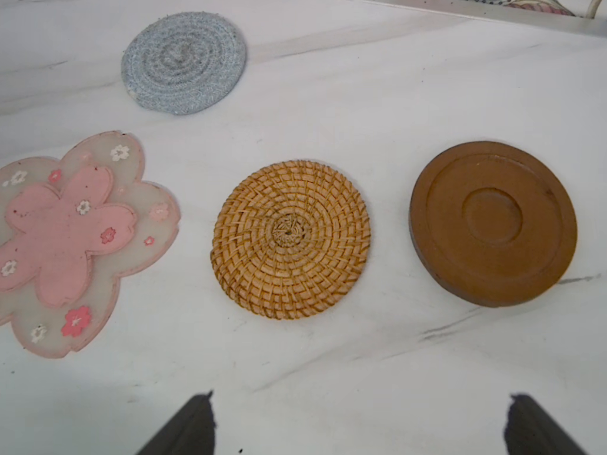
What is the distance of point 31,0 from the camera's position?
420 millimetres

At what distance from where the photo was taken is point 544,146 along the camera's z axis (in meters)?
0.274

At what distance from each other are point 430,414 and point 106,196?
0.263 meters

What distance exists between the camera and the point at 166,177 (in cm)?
31.5

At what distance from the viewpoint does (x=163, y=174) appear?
317 millimetres

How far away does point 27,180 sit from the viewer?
0.332 metres

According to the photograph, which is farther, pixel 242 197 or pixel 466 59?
pixel 466 59

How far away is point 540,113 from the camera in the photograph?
0.934 feet

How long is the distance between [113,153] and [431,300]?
26.1 cm

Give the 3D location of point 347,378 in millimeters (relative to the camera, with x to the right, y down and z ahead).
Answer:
(28, 83, 238)

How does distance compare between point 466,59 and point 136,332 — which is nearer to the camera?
point 136,332

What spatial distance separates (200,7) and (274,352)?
0.308 metres

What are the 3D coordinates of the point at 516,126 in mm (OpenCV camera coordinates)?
(167, -74, 284)

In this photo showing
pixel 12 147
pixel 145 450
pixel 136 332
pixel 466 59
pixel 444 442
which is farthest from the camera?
pixel 12 147

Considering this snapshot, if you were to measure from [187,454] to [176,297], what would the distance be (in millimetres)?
195

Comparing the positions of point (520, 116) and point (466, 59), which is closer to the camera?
point (520, 116)

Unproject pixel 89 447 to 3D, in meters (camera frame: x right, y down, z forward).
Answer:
(-0.118, 0.115, 0.252)

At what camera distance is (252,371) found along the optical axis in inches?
9.85

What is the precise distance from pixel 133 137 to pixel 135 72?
0.066 metres

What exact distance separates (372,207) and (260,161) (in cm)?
9.3

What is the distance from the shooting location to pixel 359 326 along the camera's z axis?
24.9cm

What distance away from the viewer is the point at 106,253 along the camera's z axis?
0.294 m

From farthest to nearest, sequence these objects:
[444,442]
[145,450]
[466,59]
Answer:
[466,59] > [444,442] > [145,450]
